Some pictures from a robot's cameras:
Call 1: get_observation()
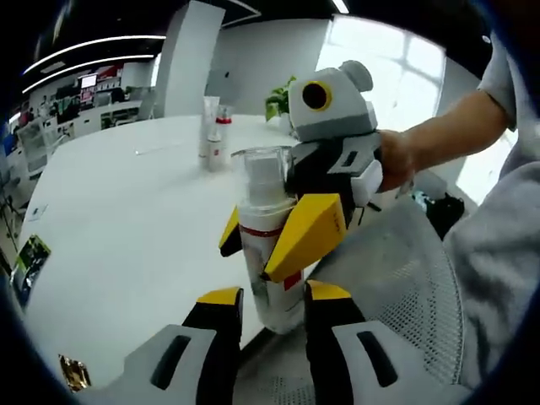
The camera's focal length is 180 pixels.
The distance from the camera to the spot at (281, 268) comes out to 0.07 metres.
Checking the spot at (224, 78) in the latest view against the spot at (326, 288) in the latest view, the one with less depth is the spot at (326, 288) in the latest view.
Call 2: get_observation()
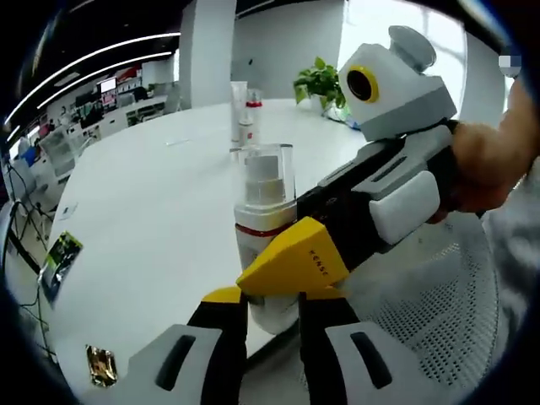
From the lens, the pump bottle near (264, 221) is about 0.08 metres away.
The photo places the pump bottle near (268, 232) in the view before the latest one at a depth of 0.08 metres.
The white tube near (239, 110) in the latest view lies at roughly 0.38 metres from the camera.
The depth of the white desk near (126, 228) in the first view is 0.22 metres.
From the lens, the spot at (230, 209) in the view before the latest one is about 0.33 metres away.
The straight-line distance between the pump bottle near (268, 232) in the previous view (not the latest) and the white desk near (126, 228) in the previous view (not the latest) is 0.28 metres.
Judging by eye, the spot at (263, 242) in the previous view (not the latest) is 0.09 metres from the camera.
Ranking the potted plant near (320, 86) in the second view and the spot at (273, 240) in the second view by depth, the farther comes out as the potted plant near (320, 86) in the second view.
